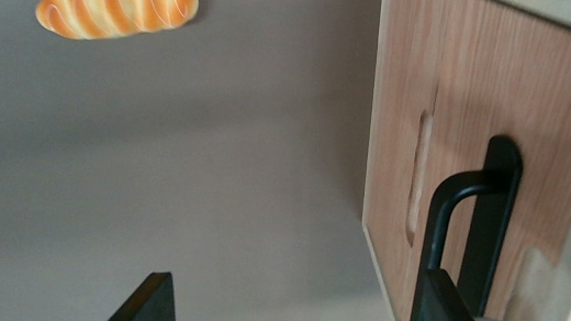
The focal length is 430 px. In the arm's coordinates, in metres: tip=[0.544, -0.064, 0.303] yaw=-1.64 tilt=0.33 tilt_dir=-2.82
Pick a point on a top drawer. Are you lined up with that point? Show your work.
Top drawer: pixel (490, 179)
Going straight down, the gripper lands at: (275, 38)
Offset right in the image ≈ 0.099 m
Offset up in the image ≈ -0.002 m
Image right, in the arm's axes = (cos(yaw), sin(yaw)) = (cos(-1.64), sin(-1.64)) = (-0.069, -0.998)
Image up, in the arm's axes = (-sin(yaw), cos(yaw)) = (0.998, -0.069)
Move = offset right × image right + offset up × image up = 0.099 × (-0.069, -0.998) + (-0.002) × (0.998, -0.069) = (-0.009, -0.099) m
New position = tip + move = (0.544, -0.064) + (-0.009, -0.099) = (0.535, -0.163) m
Length of the move = √((-0.009)² + (-0.099)²) = 0.099 m
Lined up (within 0.02 m)? 0.099 ≥ 0.02, so no
